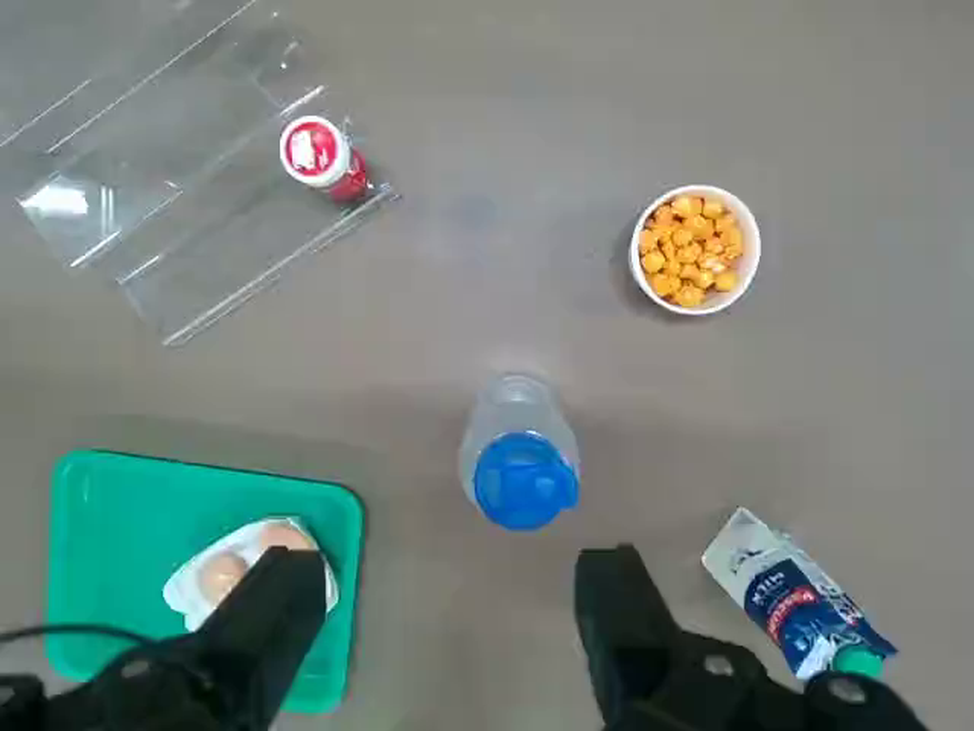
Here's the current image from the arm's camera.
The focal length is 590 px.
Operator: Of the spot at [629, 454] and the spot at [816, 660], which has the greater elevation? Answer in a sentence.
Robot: The spot at [816, 660] is higher.
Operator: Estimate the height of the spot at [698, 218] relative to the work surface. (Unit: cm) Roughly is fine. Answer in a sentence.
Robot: Its height is 6 centimeters.
